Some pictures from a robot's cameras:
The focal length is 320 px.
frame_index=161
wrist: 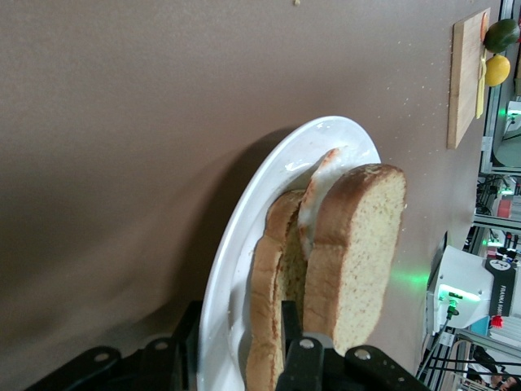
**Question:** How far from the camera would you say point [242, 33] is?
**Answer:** about 16.8cm

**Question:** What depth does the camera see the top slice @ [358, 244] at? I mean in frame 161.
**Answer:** about 15.4cm

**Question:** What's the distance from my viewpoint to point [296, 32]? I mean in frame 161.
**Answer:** about 20.4cm

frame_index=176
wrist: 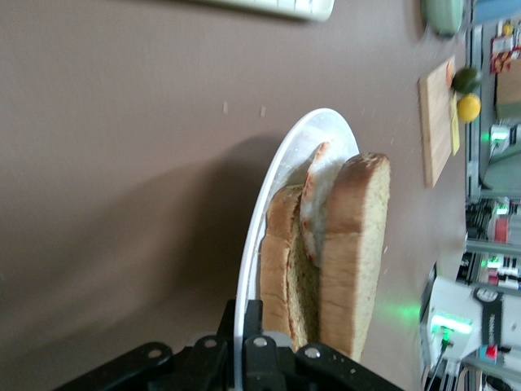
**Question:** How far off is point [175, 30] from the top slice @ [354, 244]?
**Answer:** about 15.7cm

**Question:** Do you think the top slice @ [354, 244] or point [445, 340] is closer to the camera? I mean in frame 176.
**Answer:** the top slice @ [354, 244]

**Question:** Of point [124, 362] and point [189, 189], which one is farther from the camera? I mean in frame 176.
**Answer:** point [189, 189]

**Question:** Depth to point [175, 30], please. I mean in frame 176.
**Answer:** about 18.3cm

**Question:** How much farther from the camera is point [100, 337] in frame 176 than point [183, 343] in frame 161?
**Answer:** 3.2cm

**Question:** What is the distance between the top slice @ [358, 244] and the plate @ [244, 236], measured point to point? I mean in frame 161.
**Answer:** about 5.8cm

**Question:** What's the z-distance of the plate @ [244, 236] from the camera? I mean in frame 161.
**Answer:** about 13.8cm

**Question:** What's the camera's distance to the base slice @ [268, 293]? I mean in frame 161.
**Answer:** about 15.5cm

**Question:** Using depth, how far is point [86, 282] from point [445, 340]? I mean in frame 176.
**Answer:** about 78.9cm

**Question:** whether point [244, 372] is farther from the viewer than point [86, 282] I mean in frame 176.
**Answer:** no

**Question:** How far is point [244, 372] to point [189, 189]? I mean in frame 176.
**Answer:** about 12.1cm

